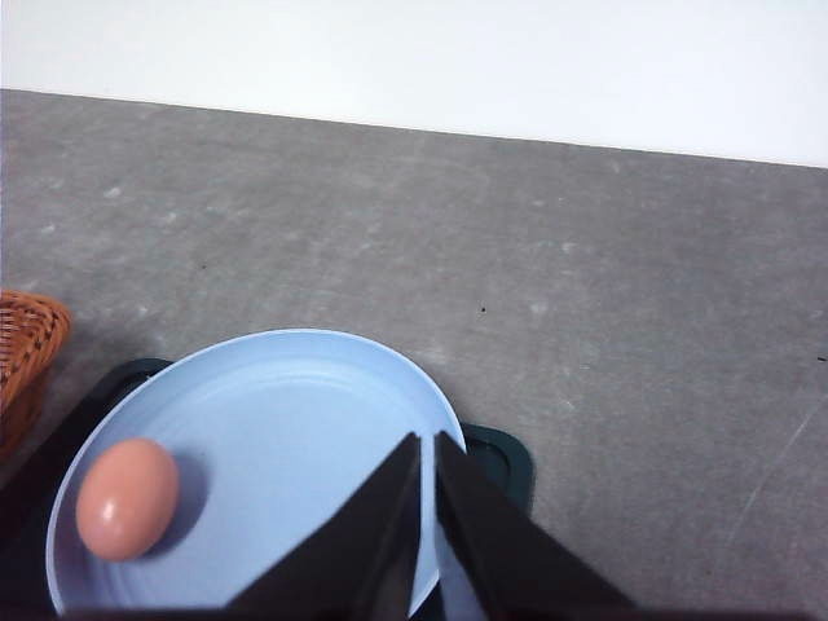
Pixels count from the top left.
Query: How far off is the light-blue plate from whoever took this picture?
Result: About 336 mm
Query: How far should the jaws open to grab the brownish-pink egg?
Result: About 44 mm
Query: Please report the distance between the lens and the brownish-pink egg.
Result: About 265 mm
